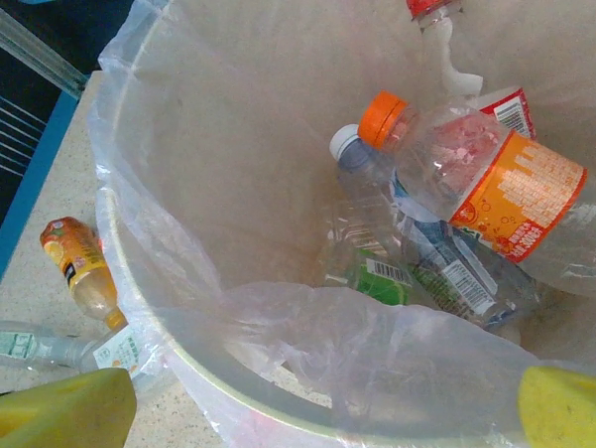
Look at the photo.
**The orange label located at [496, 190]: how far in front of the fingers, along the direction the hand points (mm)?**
Roughly 114 mm.

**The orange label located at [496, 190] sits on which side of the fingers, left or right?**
I'd say right.

